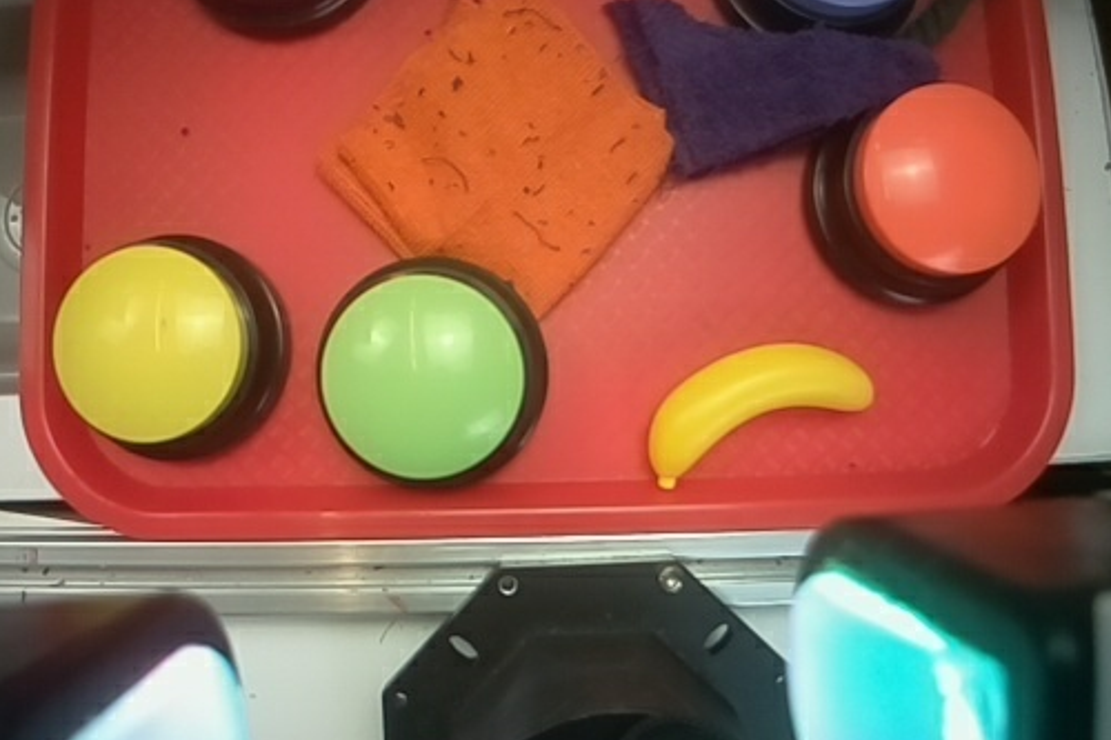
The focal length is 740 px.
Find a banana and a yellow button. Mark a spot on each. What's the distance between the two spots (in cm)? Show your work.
Banana: pixel (745, 385), depth ≈ 26.5 cm
Yellow button: pixel (147, 341), depth ≈ 25.2 cm
Offset across the image ≈ 21.2 cm
Depth offset = 26.5 - 25.2 = 1.3 cm
Total distance = √(offset across the image² + depth offset²) = √(21.2² + 1.3²) = 21.2 cm
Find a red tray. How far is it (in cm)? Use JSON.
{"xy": [176, 125], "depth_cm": 28.8}
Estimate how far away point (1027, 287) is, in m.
0.281
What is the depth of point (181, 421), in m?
0.254
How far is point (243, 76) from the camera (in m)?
0.289
